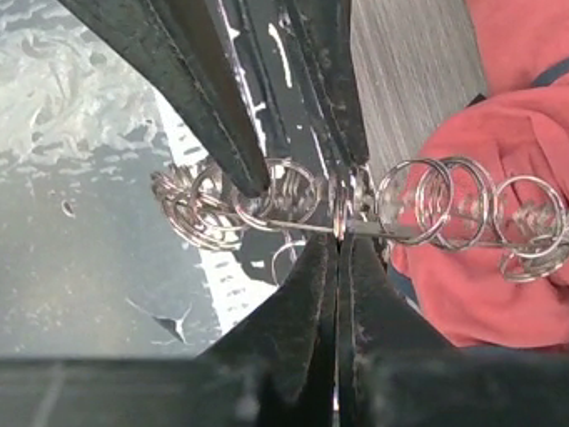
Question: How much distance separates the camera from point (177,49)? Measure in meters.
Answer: 0.121

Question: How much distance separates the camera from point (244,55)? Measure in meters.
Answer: 0.482

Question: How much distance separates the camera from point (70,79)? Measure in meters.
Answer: 0.517

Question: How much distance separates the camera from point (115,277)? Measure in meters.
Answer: 0.513

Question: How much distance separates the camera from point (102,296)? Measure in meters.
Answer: 0.516

